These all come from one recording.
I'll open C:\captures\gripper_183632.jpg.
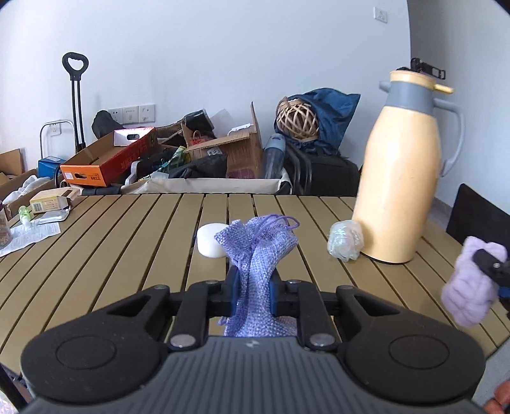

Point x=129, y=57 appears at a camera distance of 867 mm.
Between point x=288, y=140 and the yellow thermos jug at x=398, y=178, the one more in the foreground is the yellow thermos jug at x=398, y=178.
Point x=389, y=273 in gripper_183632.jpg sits 334 mm from the camera.
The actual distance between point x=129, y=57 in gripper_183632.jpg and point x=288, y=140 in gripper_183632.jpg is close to 900 mm.
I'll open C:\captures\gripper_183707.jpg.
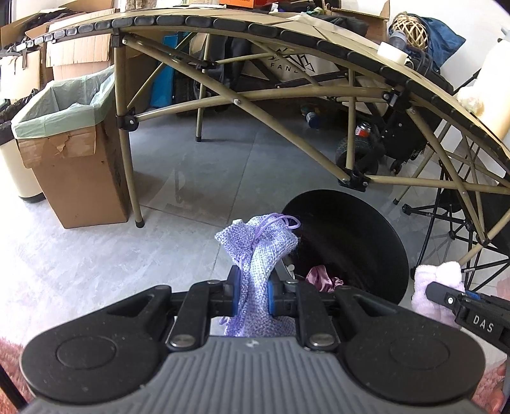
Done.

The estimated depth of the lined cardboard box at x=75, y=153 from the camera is 354 mm.
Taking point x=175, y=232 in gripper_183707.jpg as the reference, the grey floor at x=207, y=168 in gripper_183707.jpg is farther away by 178 mm.
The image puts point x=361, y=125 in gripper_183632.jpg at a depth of 1127 mm.
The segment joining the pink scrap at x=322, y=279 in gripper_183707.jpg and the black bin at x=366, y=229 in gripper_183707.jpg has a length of 150 mm.
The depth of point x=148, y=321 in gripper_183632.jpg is 66 mm.
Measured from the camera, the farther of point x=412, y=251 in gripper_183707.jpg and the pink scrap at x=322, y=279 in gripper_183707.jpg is point x=412, y=251 in gripper_183707.jpg.
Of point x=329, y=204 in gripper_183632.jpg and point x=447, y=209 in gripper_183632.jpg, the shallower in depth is point x=329, y=204 in gripper_183632.jpg.
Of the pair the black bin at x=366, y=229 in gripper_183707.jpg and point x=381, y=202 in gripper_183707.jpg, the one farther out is point x=381, y=202 in gripper_183707.jpg.
